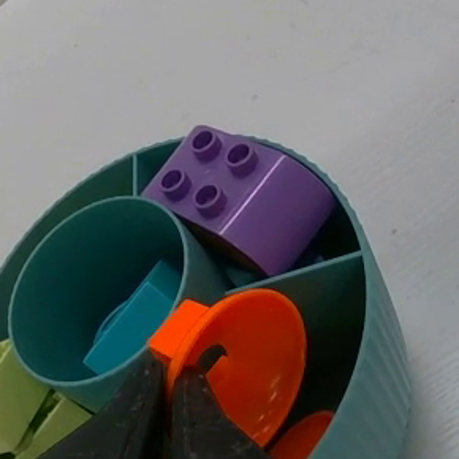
If you removed whichever of the purple brick at x=238, y=203 or the teal brick at x=136, y=330 is further left in the image, which would remain? Answer: the purple brick
If the photo is revealed on screen with a downward wipe, which of the flat orange disc or the purple brick at x=238, y=203 shows up first? Answer: the purple brick
If a robot misplaced the teal brick at x=136, y=330 onto the flat orange disc's location, which direction in the image fixes it, left or right? Answer: left
